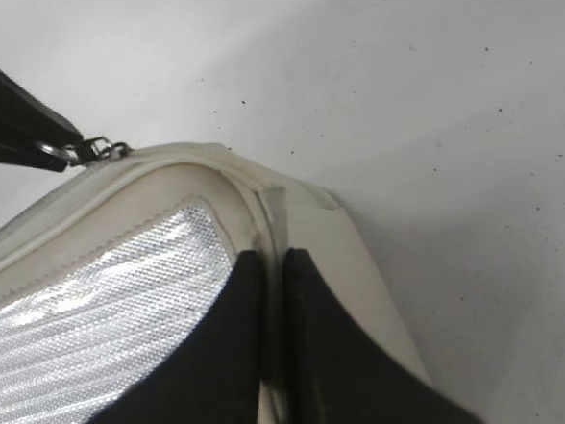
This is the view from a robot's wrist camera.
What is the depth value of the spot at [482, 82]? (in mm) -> 214 millimetres
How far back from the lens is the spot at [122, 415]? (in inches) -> 2.4 inches
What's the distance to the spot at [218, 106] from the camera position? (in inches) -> 10.2 inches
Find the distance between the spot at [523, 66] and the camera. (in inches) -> 8.2 inches
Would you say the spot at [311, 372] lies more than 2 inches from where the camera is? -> Yes
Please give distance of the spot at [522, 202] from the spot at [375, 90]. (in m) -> 0.084 metres
